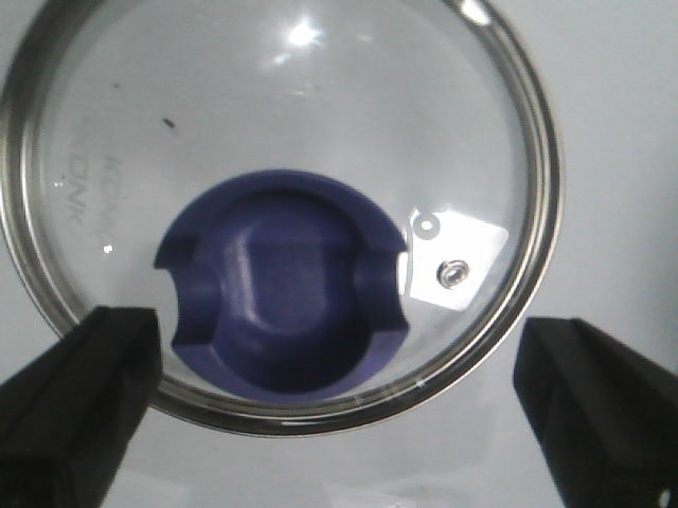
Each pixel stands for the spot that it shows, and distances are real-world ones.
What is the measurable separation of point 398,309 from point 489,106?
0.08 m

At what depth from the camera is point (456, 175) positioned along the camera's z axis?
17.4 cm

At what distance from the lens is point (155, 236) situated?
6.92 inches

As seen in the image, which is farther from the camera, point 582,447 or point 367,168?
point 367,168

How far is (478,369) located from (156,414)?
12.7 centimetres

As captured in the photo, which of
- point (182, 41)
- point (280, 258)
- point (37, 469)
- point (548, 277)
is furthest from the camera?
point (548, 277)

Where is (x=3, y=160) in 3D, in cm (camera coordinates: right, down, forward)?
(-10.3, -2.1, 16.0)

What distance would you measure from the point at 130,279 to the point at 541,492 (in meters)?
0.20

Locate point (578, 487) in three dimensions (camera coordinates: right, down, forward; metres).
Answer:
(0.035, 0.038, 0.077)

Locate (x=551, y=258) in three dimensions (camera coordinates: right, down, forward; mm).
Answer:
(76, 10, 189)

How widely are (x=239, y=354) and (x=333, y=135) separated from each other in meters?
0.07

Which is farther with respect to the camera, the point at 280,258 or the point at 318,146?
the point at 318,146

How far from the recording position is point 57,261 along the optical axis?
0.578ft

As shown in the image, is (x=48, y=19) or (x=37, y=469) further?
(x=48, y=19)

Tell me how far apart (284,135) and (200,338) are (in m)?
0.07

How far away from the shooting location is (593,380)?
0.08m

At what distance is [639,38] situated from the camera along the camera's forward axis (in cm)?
16.1

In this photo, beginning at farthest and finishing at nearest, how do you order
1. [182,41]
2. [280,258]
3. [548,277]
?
[548,277] > [182,41] > [280,258]

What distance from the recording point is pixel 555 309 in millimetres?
197

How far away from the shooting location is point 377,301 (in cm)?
12.7

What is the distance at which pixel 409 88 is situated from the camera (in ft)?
0.53

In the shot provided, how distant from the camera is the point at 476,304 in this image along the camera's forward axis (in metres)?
0.19

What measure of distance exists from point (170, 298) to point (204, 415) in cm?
4.7
